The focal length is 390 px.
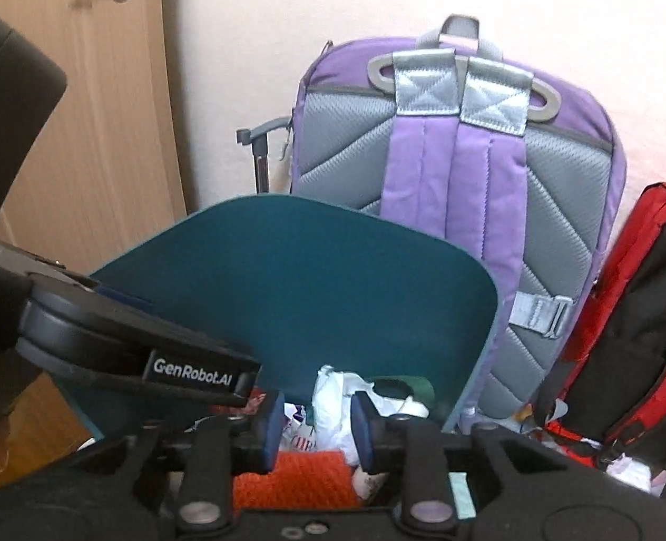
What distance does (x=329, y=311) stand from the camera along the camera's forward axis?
1.102 feet

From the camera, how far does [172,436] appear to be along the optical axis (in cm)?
8.2

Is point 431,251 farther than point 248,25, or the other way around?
point 248,25

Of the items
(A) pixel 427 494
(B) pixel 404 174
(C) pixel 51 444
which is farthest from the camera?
(C) pixel 51 444

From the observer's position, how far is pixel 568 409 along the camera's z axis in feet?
1.28

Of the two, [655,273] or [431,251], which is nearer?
[431,251]

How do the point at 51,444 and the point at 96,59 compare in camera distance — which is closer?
the point at 96,59

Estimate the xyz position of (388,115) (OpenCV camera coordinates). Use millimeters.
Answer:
(45, -127, 299)

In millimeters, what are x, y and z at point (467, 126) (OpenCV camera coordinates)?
(98, -107, 264)

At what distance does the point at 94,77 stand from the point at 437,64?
0.58 meters

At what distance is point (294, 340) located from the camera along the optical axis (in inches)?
14.36

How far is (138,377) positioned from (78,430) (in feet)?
3.30

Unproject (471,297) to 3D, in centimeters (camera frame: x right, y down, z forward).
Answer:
(8.9, 1.6, 24.1)

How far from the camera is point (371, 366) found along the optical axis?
33.5cm

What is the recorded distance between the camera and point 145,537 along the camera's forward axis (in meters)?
0.04

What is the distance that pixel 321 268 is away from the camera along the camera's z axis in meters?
0.32

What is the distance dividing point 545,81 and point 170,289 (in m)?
0.32

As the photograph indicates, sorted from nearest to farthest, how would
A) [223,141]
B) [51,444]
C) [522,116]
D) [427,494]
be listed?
1. [427,494]
2. [522,116]
3. [223,141]
4. [51,444]

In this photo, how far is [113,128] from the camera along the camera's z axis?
57.2 centimetres

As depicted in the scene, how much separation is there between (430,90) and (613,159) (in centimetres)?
15.2

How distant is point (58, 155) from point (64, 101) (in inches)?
4.98

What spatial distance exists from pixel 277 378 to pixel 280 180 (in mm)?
314

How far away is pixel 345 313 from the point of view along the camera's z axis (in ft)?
1.08
